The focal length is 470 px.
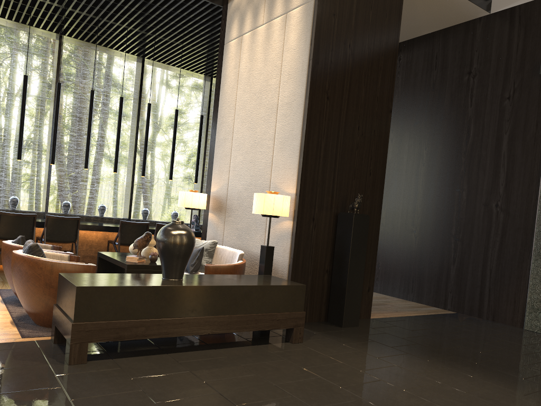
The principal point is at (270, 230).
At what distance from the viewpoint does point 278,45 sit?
5.34 metres

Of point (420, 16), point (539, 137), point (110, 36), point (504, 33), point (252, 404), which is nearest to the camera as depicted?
point (252, 404)

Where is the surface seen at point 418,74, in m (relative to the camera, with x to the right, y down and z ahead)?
(2.35, -2.47, 7.41)

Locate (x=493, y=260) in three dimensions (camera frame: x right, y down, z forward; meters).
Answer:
(2.96, 0.39, 6.22)

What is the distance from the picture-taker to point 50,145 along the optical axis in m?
8.29

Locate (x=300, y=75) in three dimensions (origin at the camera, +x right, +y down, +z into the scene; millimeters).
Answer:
(317, -1649, 4966)

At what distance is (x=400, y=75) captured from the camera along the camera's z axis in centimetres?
770

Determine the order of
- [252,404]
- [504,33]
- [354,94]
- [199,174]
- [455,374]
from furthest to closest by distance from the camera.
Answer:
[199,174] → [504,33] → [354,94] → [455,374] → [252,404]

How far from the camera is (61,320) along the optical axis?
328 cm

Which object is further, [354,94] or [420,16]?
[420,16]

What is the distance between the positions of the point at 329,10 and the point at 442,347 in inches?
141

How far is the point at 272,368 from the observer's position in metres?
3.37

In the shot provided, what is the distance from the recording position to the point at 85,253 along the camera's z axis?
25.0ft

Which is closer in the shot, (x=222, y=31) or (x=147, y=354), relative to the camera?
(x=147, y=354)

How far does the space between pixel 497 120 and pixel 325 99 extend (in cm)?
283

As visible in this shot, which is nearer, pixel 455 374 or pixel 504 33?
pixel 455 374

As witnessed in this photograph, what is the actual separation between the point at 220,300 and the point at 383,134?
118 inches

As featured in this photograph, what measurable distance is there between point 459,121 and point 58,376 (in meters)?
6.13

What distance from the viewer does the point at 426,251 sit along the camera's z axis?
709 centimetres

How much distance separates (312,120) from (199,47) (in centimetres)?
435

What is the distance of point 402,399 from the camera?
3.00m

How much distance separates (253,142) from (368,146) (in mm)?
1356

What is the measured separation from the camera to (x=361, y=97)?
205 inches
